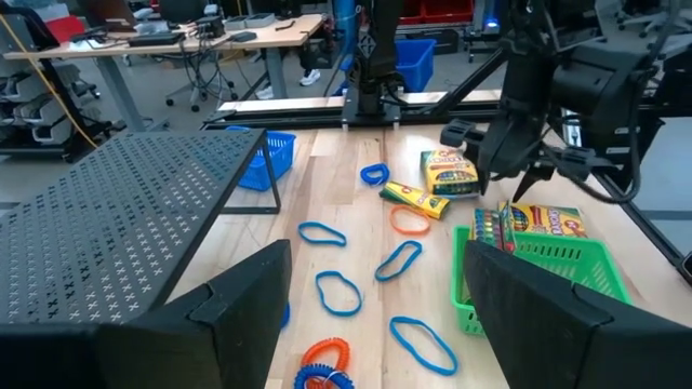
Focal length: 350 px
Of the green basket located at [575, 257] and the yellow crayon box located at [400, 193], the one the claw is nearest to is the green basket.
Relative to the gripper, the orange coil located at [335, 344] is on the left.
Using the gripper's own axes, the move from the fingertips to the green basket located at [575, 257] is 0.235 metres to the right, 0.134 metres down and 0.235 metres forward.
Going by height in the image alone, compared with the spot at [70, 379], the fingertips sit higher.
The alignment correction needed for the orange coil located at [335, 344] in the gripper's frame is 0.024 metres to the left and 0.204 metres down.
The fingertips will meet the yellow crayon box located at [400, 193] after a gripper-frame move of 0.066 metres to the right, 0.118 metres down and 0.398 metres forward.
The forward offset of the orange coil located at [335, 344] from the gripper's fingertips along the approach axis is 0.184 metres.
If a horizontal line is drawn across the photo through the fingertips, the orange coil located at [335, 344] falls below it.
